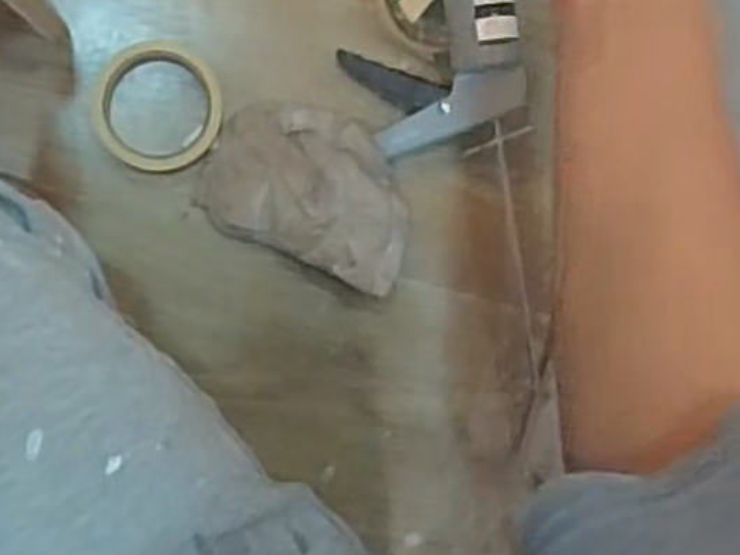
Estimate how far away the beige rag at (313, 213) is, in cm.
74.2
